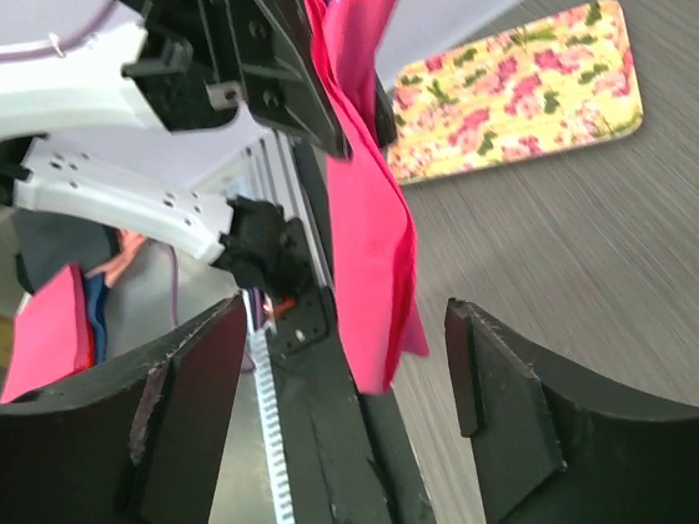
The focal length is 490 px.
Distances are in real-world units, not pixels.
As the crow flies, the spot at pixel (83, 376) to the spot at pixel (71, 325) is 81.6cm.
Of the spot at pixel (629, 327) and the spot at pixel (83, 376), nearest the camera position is the spot at pixel (83, 376).
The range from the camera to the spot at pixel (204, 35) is 30.5cm.
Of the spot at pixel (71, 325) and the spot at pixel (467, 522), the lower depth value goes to the spot at pixel (467, 522).
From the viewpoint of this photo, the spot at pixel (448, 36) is 76.5cm away.
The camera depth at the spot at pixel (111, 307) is 84.0cm.
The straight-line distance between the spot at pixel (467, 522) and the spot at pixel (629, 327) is 22.3cm.
